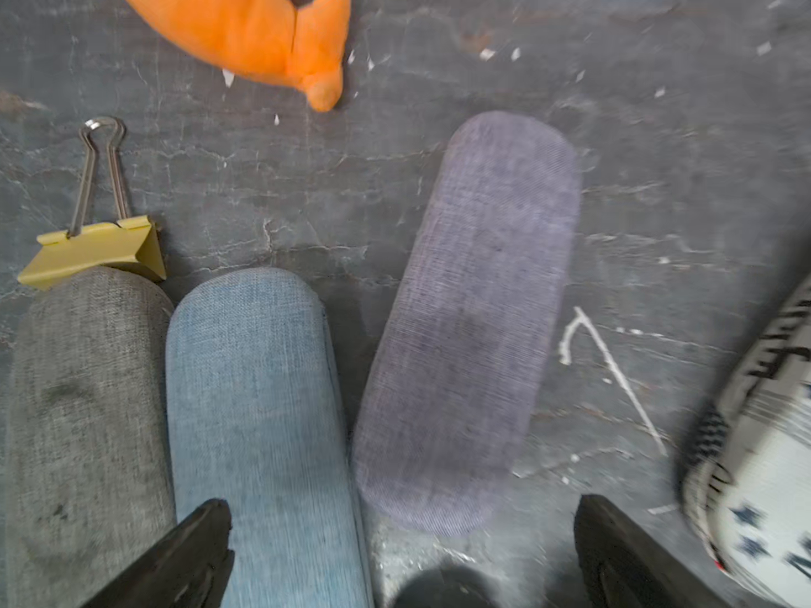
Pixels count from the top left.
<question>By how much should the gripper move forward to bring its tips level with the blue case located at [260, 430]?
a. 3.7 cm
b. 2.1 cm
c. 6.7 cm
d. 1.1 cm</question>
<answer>a.</answer>
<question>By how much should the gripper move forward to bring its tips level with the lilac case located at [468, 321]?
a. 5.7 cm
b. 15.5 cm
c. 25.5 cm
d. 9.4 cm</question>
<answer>a.</answer>
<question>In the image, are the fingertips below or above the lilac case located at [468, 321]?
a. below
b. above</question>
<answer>a.</answer>
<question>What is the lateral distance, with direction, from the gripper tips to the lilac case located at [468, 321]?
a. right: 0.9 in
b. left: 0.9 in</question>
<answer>a.</answer>
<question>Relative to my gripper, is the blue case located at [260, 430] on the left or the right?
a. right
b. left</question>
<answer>b.</answer>
